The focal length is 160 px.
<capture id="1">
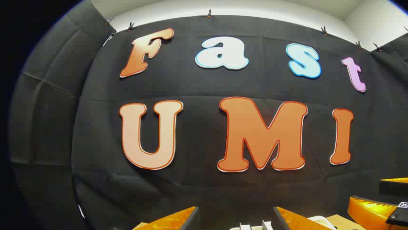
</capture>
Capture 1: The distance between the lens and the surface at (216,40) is 0.670 m.
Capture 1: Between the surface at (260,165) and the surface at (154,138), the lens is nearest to the surface at (260,165).
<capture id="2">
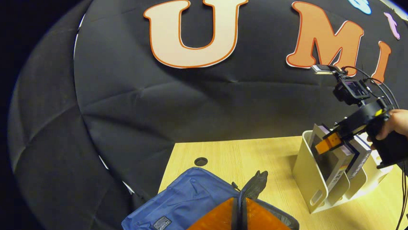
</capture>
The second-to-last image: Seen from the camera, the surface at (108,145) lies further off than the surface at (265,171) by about 0.108 m.
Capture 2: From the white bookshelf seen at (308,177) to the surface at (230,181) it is 0.275 m.
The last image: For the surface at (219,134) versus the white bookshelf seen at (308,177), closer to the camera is the white bookshelf seen at (308,177).
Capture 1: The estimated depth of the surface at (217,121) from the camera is 0.592 m.
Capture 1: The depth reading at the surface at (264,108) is 0.574 m.
